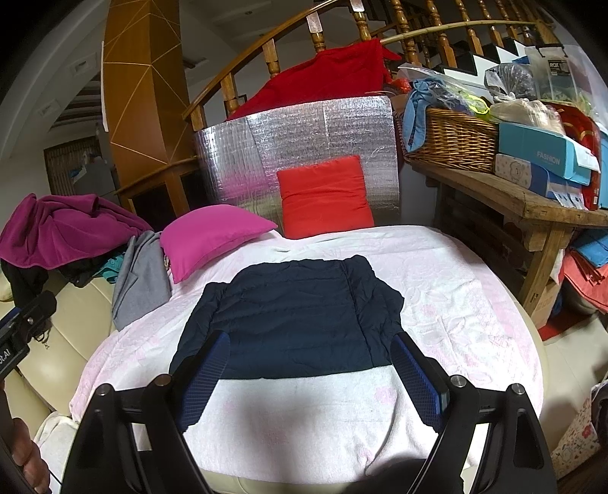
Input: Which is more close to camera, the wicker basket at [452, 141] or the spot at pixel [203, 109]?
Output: wicker basket at [452, 141]
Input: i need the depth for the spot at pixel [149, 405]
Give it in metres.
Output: 0.056
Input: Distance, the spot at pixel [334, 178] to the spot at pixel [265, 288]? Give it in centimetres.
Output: 73.0
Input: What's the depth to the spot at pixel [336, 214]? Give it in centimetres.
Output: 100.6
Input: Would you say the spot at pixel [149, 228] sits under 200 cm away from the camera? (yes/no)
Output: Yes
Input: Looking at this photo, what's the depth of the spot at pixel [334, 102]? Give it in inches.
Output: 35.8
